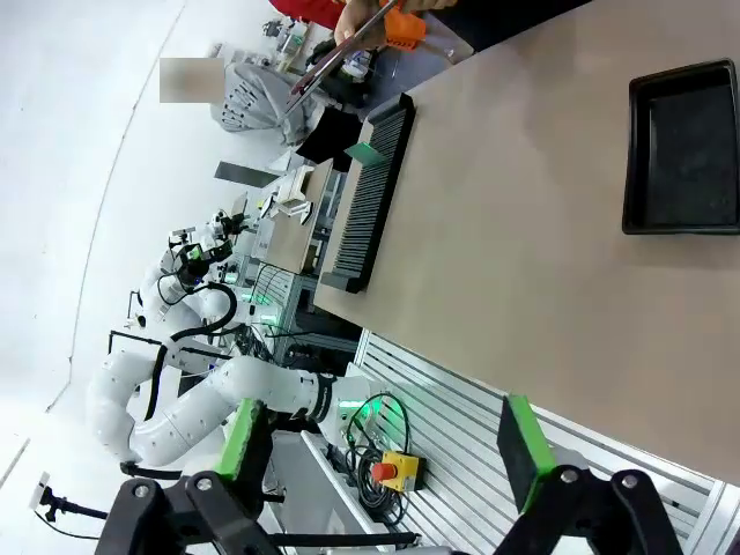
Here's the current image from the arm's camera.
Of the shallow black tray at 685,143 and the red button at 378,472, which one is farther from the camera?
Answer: the red button
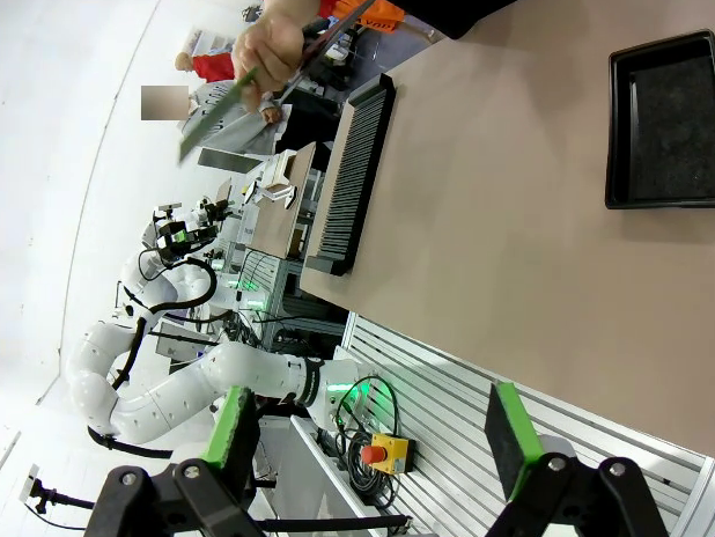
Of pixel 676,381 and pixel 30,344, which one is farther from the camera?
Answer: pixel 30,344
